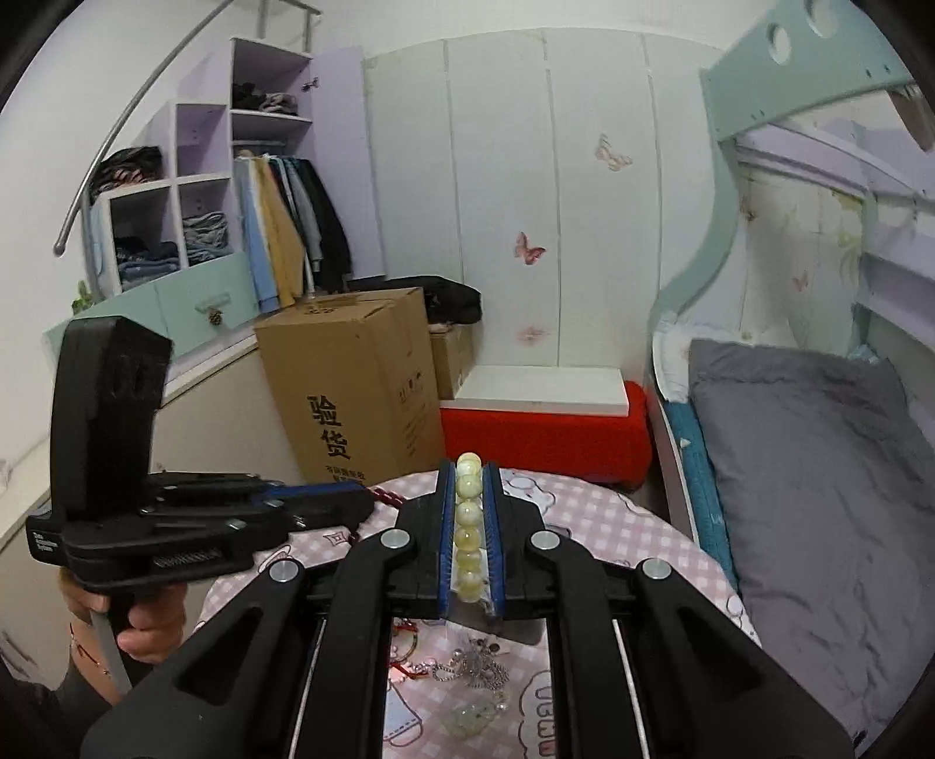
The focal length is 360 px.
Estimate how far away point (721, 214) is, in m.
0.99
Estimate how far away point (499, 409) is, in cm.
129.0
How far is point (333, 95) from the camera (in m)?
1.11
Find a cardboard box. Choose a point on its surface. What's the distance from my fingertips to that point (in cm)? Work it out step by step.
Where the fingertips would meet: pixel (469, 480), depth: about 12.9 cm
Cardboard box: pixel (453, 349), depth: about 129.1 cm
Forward = object depth - fingertip depth = 129.1 - 12.9 = 116.2 cm
Right of the fingertips: about -4.7 cm
Down from the fingertips: about -14.8 cm
Total distance = sqrt(forward^2 + right^2 + down^2) = sqrt(116.2^2 + (-4.7)^2 + (-14.8)^2) = 117.2 cm
